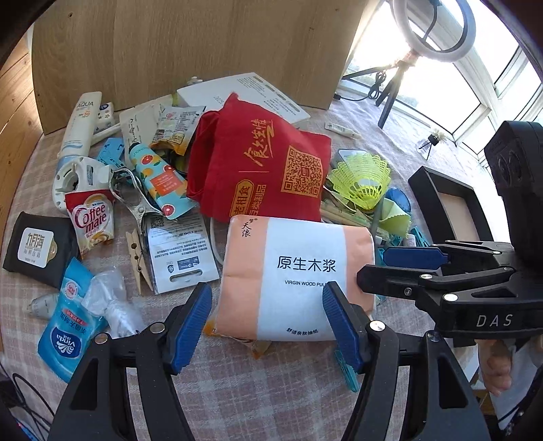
### Which one's nearer, the spot at <411, 89> or the spot at <401, 249>? Reply in plain English.
When the spot at <411, 89> and the spot at <401, 249> are compared by distance to the camera, the closer is the spot at <401, 249>.

### Which one's nearer, the spot at <349, 383> or the spot at <129, 321>? Reply in plain English.
When the spot at <349, 383> and the spot at <129, 321> are compared by distance to the camera, the closer is the spot at <129, 321>.

### Which one's nearer, the spot at <328, 87> or the spot at <217, 218>? Reply in plain English.
When the spot at <328, 87> and the spot at <217, 218> are compared by distance to the camera, the closer is the spot at <217, 218>.

